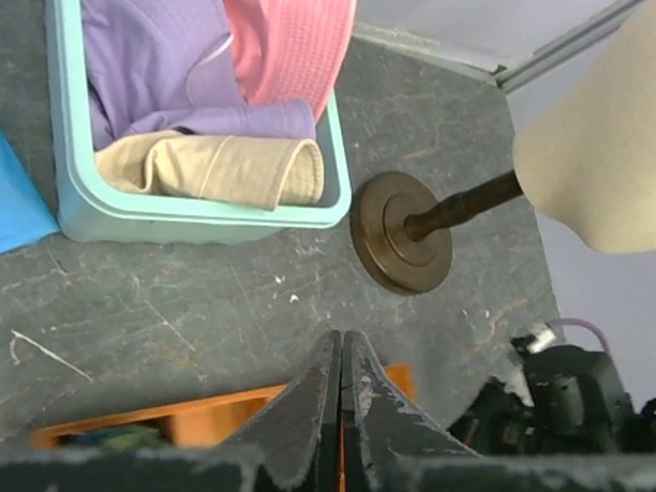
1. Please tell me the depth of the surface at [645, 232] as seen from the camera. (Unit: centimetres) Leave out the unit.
44.2
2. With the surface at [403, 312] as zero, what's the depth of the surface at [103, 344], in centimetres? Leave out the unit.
-21.4
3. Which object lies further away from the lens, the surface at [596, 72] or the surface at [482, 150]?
surface at [482, 150]
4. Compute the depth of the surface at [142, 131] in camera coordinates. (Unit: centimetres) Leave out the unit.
39.3
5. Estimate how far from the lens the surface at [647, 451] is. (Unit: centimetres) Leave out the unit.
41.9
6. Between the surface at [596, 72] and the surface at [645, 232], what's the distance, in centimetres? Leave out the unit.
13.5
